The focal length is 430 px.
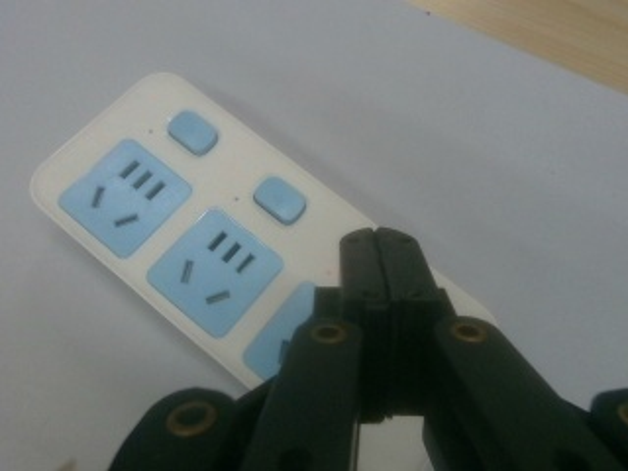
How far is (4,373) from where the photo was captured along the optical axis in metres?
0.161

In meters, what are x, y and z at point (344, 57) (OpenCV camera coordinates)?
(0.015, -0.088, 0.210)

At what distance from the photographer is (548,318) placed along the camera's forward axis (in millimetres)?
174

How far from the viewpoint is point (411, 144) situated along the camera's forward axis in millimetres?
197

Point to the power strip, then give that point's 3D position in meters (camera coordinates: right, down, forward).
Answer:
(167, 226), at (-0.050, -0.003, 0.149)

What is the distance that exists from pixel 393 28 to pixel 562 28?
11.6 cm

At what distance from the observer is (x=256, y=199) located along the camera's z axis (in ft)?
0.499

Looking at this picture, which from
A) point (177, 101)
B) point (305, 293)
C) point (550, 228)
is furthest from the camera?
point (550, 228)

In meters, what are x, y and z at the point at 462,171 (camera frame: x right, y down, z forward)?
(0.069, -0.029, 0.193)

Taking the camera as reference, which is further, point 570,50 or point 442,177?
point 570,50

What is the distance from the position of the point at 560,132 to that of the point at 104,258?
0.207 meters

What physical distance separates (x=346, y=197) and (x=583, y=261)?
10.9 centimetres

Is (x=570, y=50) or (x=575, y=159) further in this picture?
(x=570, y=50)

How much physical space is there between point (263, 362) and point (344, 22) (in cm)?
17.2

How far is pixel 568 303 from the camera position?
177 millimetres

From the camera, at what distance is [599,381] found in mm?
167

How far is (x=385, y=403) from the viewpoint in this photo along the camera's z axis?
8.2 centimetres

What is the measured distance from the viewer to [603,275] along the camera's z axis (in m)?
0.181
